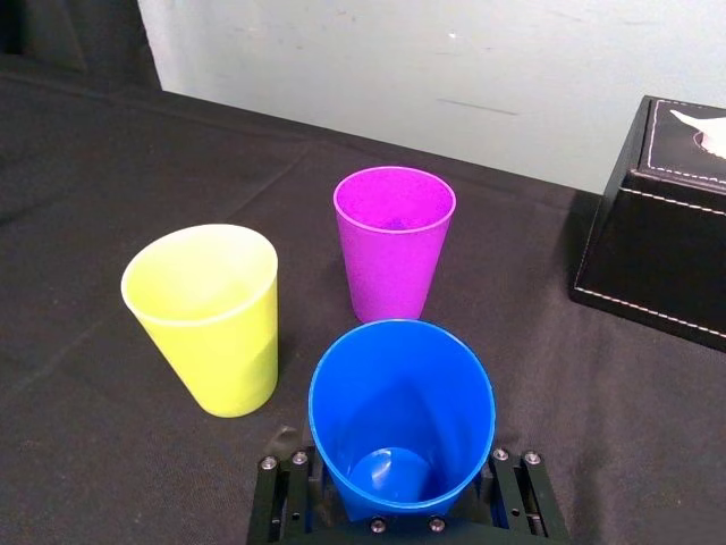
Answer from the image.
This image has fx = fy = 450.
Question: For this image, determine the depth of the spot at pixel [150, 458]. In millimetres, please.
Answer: 211 mm.

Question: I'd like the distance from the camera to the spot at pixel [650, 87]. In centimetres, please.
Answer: 54 cm.

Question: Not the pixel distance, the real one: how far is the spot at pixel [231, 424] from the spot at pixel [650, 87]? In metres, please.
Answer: 0.60 m.

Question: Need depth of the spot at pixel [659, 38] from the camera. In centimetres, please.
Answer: 51 cm.

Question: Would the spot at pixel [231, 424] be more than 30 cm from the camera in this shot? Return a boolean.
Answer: False

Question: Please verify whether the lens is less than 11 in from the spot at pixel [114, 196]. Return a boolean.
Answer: False

